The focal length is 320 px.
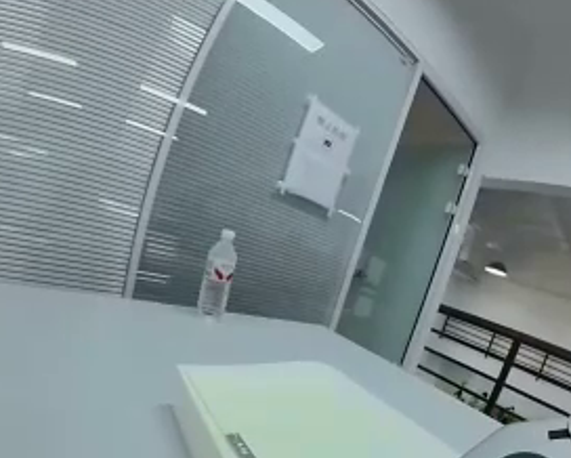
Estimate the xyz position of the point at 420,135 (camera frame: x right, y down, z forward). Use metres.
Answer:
(0.854, -0.660, 2.057)

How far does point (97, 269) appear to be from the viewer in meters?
1.160

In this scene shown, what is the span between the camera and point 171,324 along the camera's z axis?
677 mm

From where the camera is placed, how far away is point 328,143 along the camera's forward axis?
63.59 inches

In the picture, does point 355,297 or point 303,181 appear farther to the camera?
point 355,297

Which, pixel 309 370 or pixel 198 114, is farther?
pixel 198 114

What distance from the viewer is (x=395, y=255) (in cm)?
206.0

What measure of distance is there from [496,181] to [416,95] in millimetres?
978

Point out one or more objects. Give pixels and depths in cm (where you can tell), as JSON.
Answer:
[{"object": "water bottle", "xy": [213, 272]}, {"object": "folder", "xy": [305, 427], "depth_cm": 26.6}]

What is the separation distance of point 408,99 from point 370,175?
53.9 centimetres

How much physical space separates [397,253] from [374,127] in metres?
0.831

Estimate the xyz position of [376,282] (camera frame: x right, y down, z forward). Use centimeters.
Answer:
(59.3, 33.4, 201.7)

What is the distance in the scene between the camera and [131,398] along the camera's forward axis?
339 mm

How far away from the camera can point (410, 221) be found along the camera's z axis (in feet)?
6.876

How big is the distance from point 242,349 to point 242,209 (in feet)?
2.895

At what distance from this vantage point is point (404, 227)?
81.58 inches

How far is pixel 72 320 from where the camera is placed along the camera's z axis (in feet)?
1.763

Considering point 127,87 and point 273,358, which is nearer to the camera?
point 273,358
